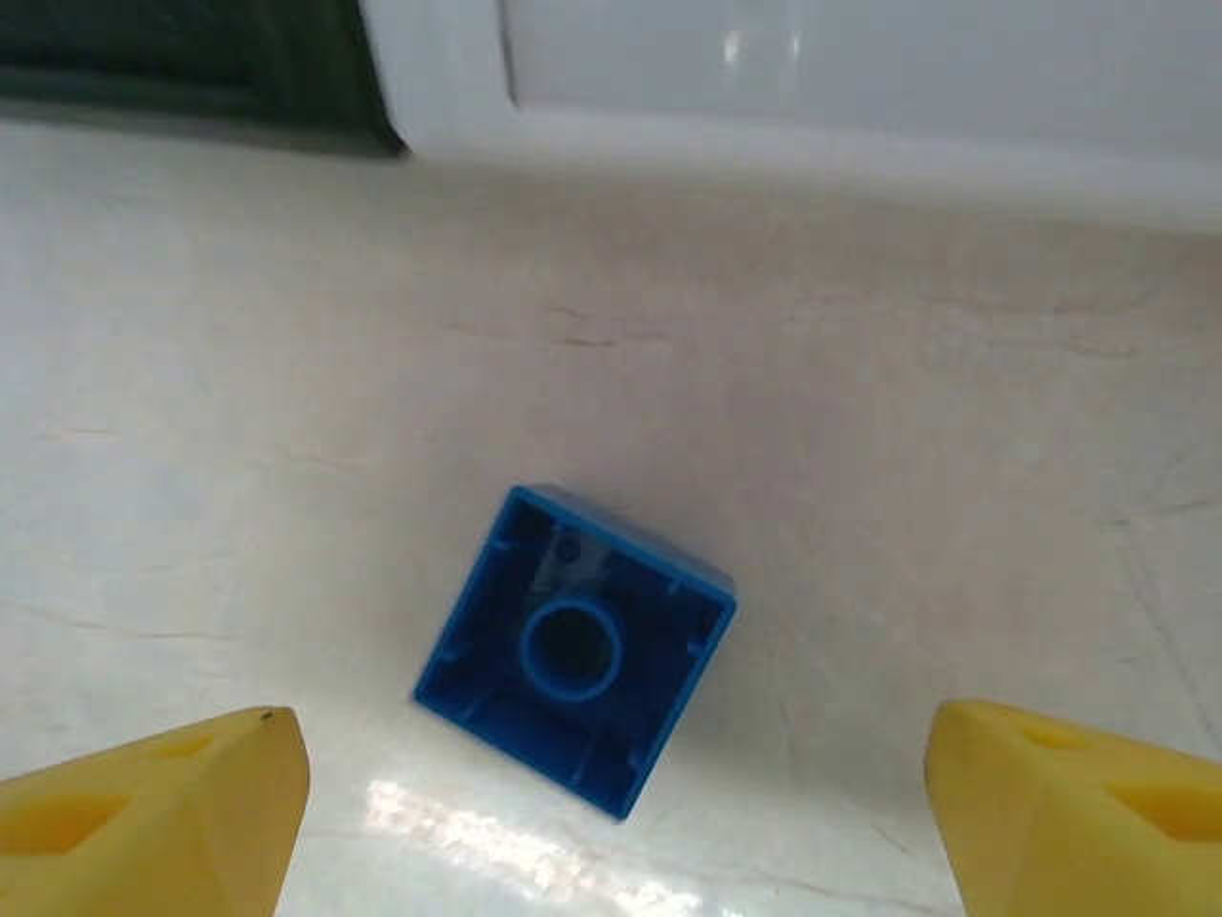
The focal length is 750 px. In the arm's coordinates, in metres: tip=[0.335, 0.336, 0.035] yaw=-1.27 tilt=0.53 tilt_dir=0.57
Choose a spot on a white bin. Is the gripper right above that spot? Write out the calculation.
White bin: at (802, 86)
Spot straight below the gripper: (619, 731)
Gap right in the image: about 0.023 m
Gap up in the image: about 0.073 m
Image right, in the arm's axes = (cos(yaw), sin(yaw)) = (cos(-1.27), sin(-1.27)) = (0.296, -0.955)
Image up, in the arm's axes = (-sin(yaw), cos(yaw)) = (0.955, 0.296)
Move = gap right * image right + gap up * image up = 0.023 * (0.296, -0.955) + 0.073 * (0.955, 0.296) = (0.077, 0.000) m
Target = tip + move = (0.335, 0.336) + (0.077, 0.000) = (0.412, 0.336) m
Distance to move = sqrt(0.077^2 + 0.000^2) = 0.077 m
Lined up (within 0.02 m)? 0.077 >= 0.02, so no
